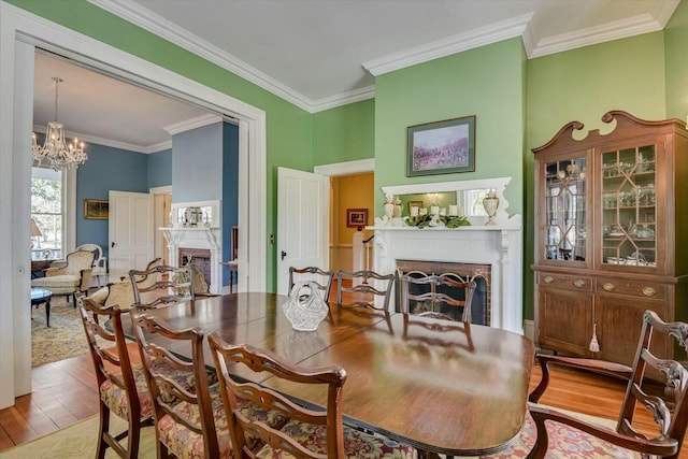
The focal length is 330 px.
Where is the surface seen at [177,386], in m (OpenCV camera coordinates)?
(-0.59, 0.56, 1.17)

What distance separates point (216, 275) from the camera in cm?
565

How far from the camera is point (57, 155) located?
5.00 meters

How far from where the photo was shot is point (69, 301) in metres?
5.33

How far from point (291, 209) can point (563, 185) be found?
289 cm

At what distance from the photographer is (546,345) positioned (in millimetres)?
2871

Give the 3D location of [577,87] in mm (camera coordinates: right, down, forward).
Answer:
(2266, -1375, 3215)

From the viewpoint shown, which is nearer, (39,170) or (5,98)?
(5,98)

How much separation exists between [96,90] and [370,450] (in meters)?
5.59

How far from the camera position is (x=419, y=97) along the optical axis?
3.52 m

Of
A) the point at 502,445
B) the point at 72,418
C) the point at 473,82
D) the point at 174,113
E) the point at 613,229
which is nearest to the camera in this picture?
the point at 502,445

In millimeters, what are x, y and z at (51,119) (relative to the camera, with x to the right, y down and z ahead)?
(-5060, -1894, 5730)

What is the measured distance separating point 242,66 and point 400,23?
175 centimetres

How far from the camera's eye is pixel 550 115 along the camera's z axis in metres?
3.31

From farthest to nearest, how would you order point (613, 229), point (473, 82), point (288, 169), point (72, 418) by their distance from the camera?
point (288, 169) > point (473, 82) > point (613, 229) > point (72, 418)

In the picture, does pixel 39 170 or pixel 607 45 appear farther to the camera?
pixel 39 170

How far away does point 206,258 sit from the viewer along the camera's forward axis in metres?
5.85

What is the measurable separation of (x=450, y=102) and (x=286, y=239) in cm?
241

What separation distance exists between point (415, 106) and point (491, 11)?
1036 millimetres

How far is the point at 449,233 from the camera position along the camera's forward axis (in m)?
3.29

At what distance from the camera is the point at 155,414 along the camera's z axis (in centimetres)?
133

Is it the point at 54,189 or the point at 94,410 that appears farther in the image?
the point at 54,189

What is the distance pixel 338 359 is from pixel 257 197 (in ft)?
9.61
